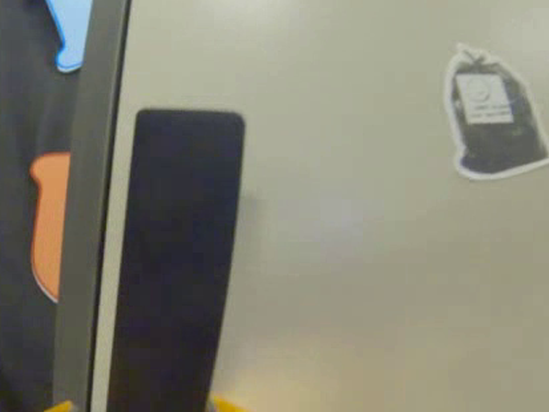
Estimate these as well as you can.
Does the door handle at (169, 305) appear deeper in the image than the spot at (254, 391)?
no

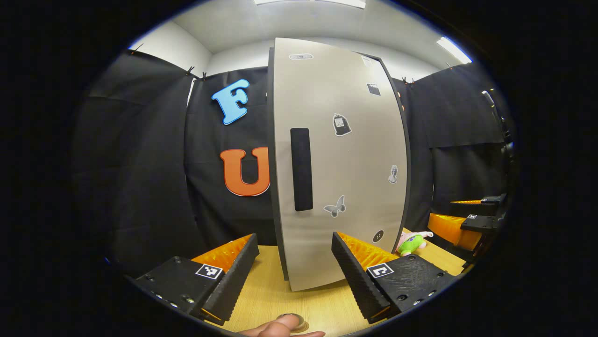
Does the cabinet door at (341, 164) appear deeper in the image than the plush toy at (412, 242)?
no

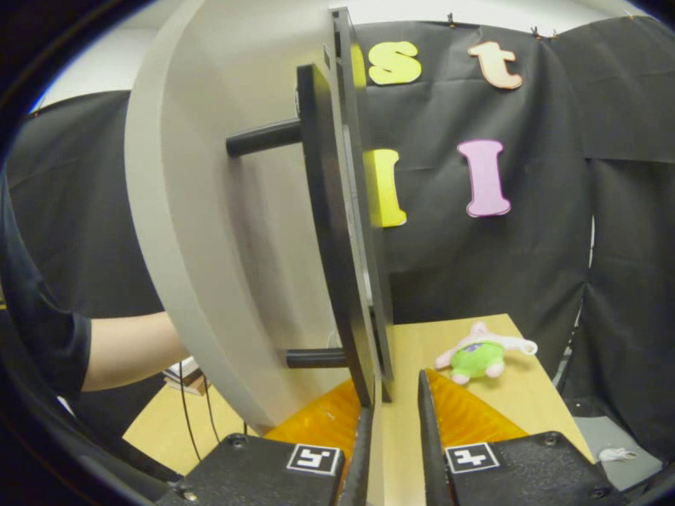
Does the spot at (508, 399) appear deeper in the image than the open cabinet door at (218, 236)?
yes

